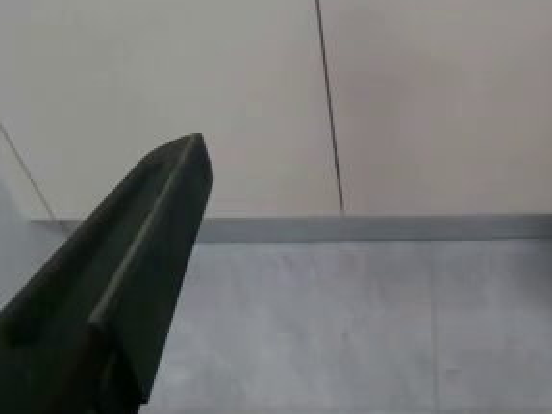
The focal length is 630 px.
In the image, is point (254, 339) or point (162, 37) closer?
point (162, 37)

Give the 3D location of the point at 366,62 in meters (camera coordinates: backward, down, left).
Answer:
(-0.698, -0.164, -0.104)

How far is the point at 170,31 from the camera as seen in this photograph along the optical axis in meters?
0.707

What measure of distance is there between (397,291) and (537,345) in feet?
0.717

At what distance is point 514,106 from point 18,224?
69.0 centimetres

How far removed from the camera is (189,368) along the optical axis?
898 millimetres

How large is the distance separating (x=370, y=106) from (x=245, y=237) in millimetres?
380

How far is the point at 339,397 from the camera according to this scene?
0.826m

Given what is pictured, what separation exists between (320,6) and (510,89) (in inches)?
9.51

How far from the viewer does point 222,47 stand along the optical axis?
71.2 cm

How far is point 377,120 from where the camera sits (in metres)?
0.757

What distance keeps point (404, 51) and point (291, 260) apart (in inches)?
17.12

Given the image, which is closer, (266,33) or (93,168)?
(266,33)

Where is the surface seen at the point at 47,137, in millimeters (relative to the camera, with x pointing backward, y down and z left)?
(-847, -88, 279)

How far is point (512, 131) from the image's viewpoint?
739 mm

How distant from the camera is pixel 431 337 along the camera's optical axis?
2.832ft

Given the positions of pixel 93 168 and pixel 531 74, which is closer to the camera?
pixel 531 74

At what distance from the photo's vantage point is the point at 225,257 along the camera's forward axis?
103.8cm

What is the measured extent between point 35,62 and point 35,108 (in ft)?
0.235

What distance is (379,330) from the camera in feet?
2.914

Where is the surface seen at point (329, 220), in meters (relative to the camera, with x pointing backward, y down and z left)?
(-0.991, 0.021, -0.089)
